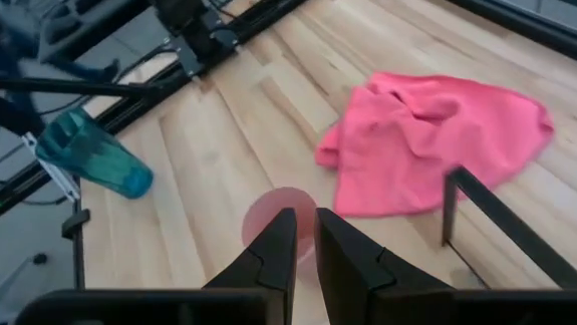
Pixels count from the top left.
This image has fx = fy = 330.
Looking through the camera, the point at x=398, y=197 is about 378 millimetres away.
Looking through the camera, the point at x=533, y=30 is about 432 millimetres away.
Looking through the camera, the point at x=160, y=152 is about 597 millimetres away.
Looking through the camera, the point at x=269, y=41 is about 668 millimetres away.
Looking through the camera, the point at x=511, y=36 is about 456 millimetres away.
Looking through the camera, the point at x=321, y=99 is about 526 millimetres away.
